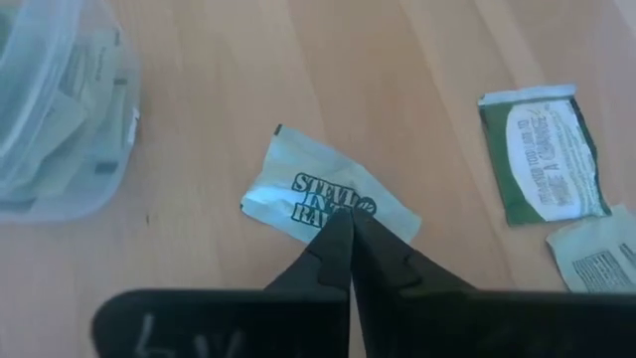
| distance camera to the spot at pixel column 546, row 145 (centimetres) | 12.0 |
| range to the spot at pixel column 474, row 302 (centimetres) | 3.6 |
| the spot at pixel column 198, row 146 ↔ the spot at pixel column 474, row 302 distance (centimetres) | 10.5 |
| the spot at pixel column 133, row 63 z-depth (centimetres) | 11.9 |
